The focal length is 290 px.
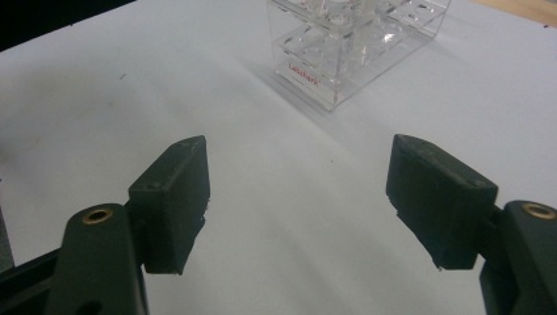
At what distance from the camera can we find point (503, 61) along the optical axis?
0.269 meters

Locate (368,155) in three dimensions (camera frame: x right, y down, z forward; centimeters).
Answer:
(6.8, -0.1, 21.7)

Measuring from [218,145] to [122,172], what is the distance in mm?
77

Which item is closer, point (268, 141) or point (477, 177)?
point (477, 177)

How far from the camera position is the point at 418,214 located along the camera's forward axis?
8.6 centimetres

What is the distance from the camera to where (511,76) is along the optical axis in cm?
25.6

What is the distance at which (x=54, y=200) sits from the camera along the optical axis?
0.211 metres

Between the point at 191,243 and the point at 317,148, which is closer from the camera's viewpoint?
the point at 191,243

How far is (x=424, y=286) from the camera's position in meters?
0.162

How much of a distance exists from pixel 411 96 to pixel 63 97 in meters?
0.329

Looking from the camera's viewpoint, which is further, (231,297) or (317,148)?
(317,148)

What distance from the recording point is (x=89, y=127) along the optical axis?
0.828 ft

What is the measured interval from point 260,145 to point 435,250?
0.165 metres

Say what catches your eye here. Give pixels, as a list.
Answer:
- small clear rack [354, 46]

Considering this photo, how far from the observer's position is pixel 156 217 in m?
0.070

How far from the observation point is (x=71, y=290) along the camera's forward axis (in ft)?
0.160

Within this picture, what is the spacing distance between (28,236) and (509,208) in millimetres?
264

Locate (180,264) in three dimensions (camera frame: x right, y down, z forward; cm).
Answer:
(-2.6, 2.8, 7.4)
